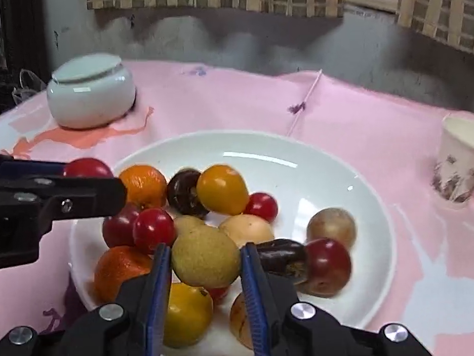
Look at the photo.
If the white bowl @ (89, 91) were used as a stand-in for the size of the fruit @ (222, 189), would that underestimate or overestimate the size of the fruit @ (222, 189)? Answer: overestimate
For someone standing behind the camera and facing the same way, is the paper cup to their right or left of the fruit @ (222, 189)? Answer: right
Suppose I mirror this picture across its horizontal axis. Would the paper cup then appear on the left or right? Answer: right
